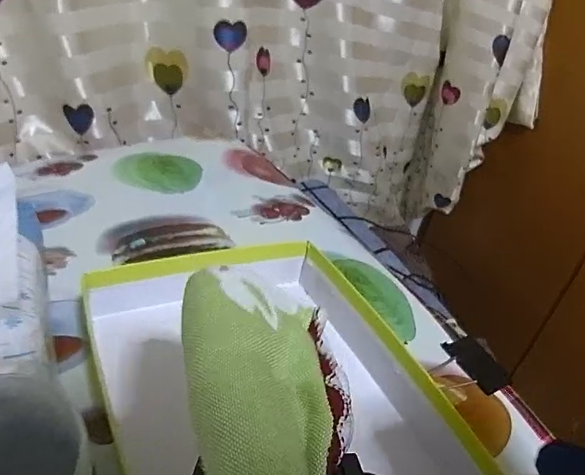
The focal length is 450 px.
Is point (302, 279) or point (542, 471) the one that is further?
point (302, 279)

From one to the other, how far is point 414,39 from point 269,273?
0.663 m

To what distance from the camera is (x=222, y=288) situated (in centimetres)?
13.0

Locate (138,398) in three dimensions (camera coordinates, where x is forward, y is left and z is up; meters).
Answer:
(0.206, 0.078, -0.078)

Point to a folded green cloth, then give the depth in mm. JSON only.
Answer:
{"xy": [259, 410], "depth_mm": 97}

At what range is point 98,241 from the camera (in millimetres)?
325

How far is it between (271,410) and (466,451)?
0.140 m

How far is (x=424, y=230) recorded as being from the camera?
107.5 cm

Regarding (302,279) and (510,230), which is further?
(510,230)

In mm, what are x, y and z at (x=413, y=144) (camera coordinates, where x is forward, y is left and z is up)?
(931, -253, 207)

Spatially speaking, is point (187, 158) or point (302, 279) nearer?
point (302, 279)

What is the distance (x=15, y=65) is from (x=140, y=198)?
0.313 metres

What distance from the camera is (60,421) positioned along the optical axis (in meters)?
0.129

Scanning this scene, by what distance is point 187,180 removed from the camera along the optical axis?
0.425 m

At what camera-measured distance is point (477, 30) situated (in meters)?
0.737

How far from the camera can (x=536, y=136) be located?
0.823m

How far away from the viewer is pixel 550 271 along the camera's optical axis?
0.826 m

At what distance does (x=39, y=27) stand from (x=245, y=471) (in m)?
0.583

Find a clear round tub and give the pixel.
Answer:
(6,462)
